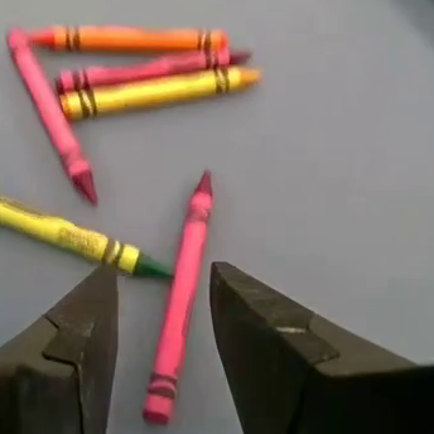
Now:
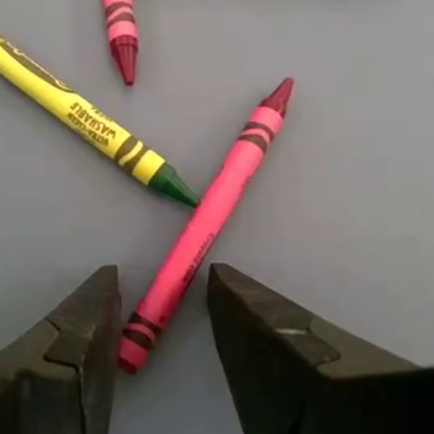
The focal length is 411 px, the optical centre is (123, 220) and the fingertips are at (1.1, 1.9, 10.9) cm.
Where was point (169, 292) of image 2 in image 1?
[175, 346]
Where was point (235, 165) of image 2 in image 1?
[191, 238]
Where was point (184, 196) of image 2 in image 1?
[161, 272]
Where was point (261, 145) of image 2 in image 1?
[205, 221]
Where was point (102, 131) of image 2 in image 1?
[88, 242]
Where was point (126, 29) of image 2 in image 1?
[83, 166]
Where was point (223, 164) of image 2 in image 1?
[182, 240]
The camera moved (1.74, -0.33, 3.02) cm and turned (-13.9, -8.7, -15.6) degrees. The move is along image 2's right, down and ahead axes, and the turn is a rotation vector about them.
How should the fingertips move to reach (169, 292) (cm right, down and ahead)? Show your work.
Same point in image 1: (175, 346)
Lens distortion: small
With the camera's turn undone = (175, 346) rotated by (13.9, 8.7, 15.6) degrees = (213, 263)
Parallax in x = 213 − 169 = 44 px
Pixels from centre = 213 − 123 = 90 px
Depth = (focal length × move right − pixels from centre × move ahead) / parallax = (411 × 1.74 − 90 × 3.02) / 44 = (715.14 − 271.8) / 44 = 443.34 / 44 = 10.1 cm
Right of the camera = (x − centre x) × depth / focal length = (169 − 123) × 10.1 / 411 = 1.1 cm
Down from the camera = (y − centre y) × depth / focal length = (292 − 220) × 10.1 / 411 = 1.8 cm
From the fingertips = (right, down, depth) − fingertips = (1.1, 1.8, 10.1) − (1.1, 1.9, 10.9) = (0.0, -0.1, -0.8) cm
Between the fingers? yes
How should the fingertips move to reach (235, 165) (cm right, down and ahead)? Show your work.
Same point in image 1: (191, 238)
Lens distortion: small
With the camera's turn undone = (191, 238) rotated by (13.9, 8.7, 15.6) degrees = (264, 165)
Parallax in x = 264 − 235 = 29 px
Pixels from centre = 264 − 123 = 141 px
Depth = (focal length × move right − pixels from centre × move ahead) / parallax = (411 × 1.74 − 141 × 3.02) / 29 = (715.14 − 425.82) / 29 = 289.32 / 29 = 10.0 cm
Right of the camera = (x − centre x) × depth / focal length = (235 − 123) × 10.0 / 411 = 2.7 cm
Down from the camera = (y − centre y) × depth / focal length = (165 − 220) × 10.0 / 411 = -1.3 cm
From the fingertips = (right, down, depth) − fingertips = (2.7, -1.3, 10.0) − (1.1, 1.9, 10.9) = (1.6, -3.2, -0.9) cm
Between the fingers? no
